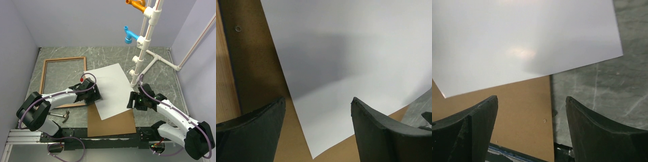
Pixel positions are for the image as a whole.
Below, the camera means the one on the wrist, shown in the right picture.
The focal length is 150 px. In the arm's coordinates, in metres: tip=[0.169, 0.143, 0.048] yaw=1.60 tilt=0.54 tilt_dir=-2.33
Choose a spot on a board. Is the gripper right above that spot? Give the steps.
Board: at (529, 101)
Spot straight below the gripper: (544, 81)
Error right in the picture ≈ -0.020 m
Error up in the picture ≈ -0.035 m
Picture right, in the arm's axes = (cos(yaw), sin(yaw)) = (cos(1.60), sin(1.60)) = (-0.029, 1.000)
Picture up, in the arm's axes = (-sin(yaw), cos(yaw)) = (-1.000, -0.029)
Move = error right × picture right + error up × picture up = -0.020 × (-0.029, 1.000) + (-0.035) × (-1.000, -0.029) = (0.036, -0.019) m
Target = tip + move = (0.169, 0.143) + (0.036, -0.019) = (0.205, 0.124) m
Distance to move = √(0.036² + (-0.019)²) = 0.041 m
Lined up (within 0.02 m)? 0.041 ≥ 0.02, so no
